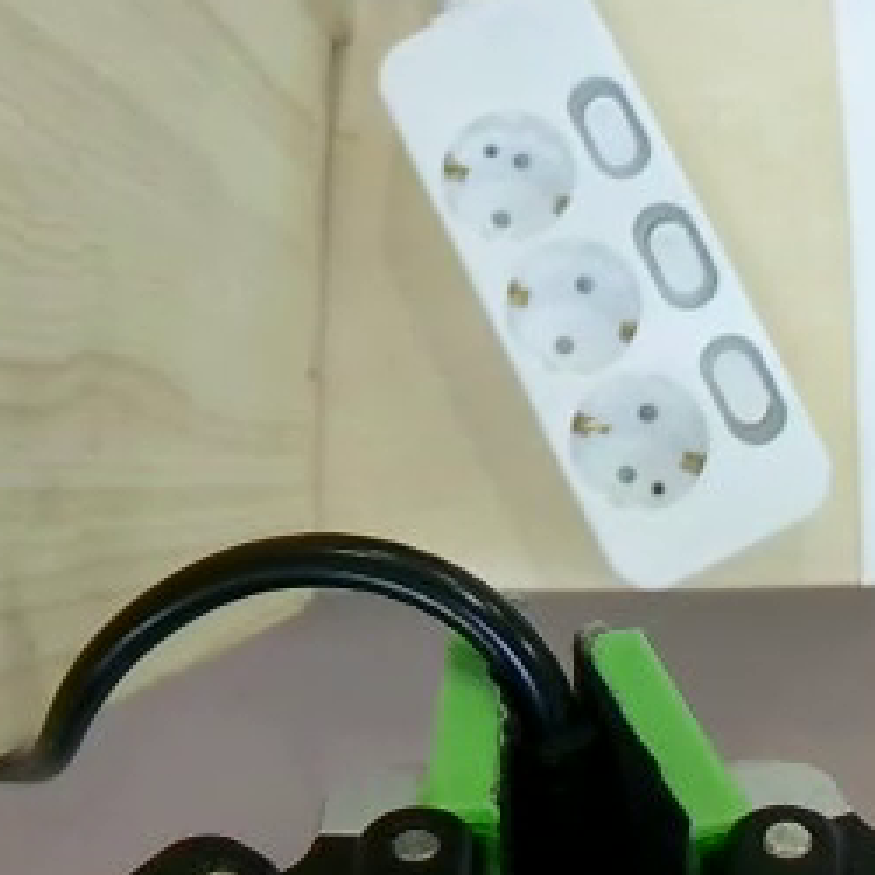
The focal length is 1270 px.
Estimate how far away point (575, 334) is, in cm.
34.7
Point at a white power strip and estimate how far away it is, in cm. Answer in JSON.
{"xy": [656, 379], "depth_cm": 34.5}
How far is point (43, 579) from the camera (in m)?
0.19
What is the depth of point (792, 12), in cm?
39.0
